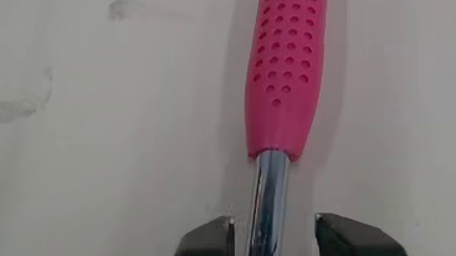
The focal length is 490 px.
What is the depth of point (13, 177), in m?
0.14
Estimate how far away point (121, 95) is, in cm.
15.1
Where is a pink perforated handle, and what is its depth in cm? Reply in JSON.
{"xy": [287, 59], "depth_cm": 13.4}
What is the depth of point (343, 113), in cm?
14.2
